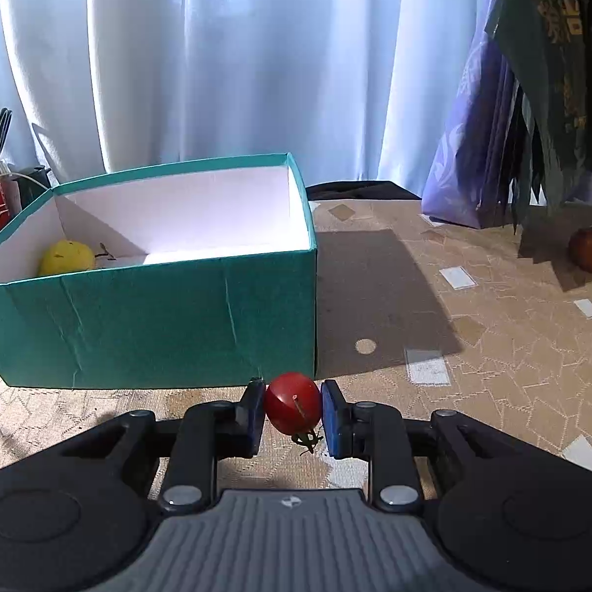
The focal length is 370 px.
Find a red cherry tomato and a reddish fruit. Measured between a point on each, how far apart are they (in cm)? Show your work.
Red cherry tomato: pixel (289, 399), depth ≈ 13.0 cm
Reddish fruit: pixel (590, 249), depth ≈ 35.9 cm
Gap across the image ≈ 40.6 cm
Depth gap = 35.9 - 13.0 = 22.9 cm
Straight-line distance = sqrt(gap across the image^2 + depth gap^2) = sqrt(40.6^2 + 22.9^2) = 46.6 cm
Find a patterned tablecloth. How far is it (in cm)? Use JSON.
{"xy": [484, 363], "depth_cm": 27.4}
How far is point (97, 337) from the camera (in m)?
0.226
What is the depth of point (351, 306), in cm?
33.7
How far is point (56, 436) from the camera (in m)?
0.224
